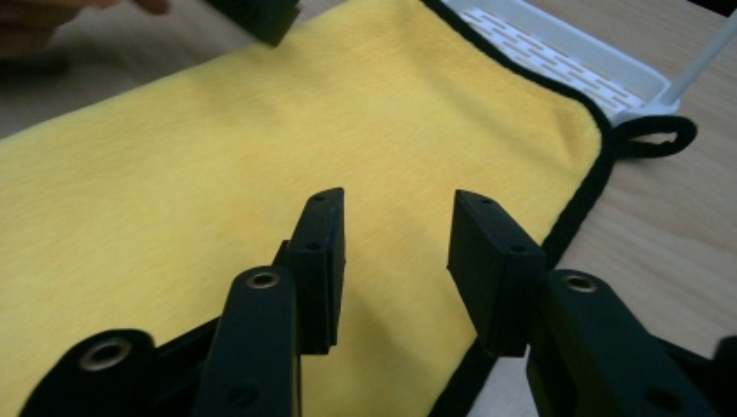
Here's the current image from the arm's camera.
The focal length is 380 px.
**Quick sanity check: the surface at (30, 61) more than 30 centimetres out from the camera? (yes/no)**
no

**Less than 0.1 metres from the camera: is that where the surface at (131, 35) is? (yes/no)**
no

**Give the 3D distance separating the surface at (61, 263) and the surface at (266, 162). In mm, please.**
83 millimetres

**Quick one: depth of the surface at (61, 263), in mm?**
130 millimetres

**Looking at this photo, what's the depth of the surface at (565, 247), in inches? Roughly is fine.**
6 inches

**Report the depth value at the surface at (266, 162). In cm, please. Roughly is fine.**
17 centimetres

